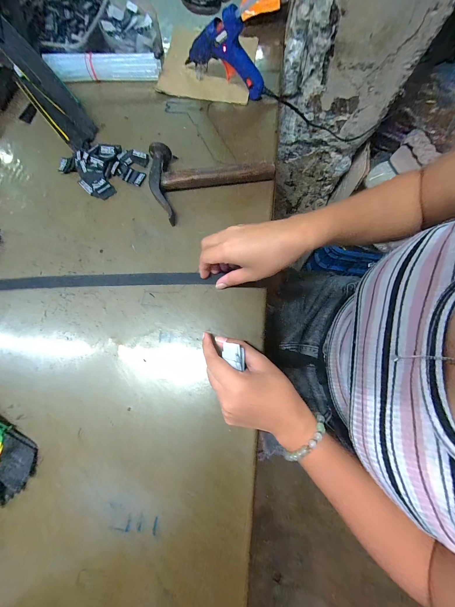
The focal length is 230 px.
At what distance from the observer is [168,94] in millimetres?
407

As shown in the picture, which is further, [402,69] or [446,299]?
[402,69]

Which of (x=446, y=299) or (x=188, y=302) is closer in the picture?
(x=446, y=299)

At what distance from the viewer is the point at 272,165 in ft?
1.124

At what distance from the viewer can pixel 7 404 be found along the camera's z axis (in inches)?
11.12

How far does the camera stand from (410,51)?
35.5cm

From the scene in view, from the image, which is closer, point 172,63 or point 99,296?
point 99,296

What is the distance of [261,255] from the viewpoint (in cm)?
25.3

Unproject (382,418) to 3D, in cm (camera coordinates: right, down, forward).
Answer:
(12.8, 9.4, 19.1)

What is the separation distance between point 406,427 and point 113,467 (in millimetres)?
297

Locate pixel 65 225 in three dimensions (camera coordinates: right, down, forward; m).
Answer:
(-0.239, -0.114, 0.341)

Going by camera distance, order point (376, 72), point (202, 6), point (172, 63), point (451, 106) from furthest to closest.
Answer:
point (451, 106), point (202, 6), point (172, 63), point (376, 72)

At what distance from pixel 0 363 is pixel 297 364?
1.414 feet

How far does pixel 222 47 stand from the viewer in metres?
0.354

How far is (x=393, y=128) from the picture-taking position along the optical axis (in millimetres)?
582

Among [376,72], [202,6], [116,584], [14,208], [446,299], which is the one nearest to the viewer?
[446,299]

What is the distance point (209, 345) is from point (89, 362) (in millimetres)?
162

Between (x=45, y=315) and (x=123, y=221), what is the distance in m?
0.169

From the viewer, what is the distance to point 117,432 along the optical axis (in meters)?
0.274

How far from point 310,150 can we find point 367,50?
7.18 inches

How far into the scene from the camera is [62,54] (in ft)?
1.284

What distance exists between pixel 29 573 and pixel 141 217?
43.4cm

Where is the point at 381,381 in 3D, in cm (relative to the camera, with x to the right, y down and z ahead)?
(13.3, 6.8, 20.1)
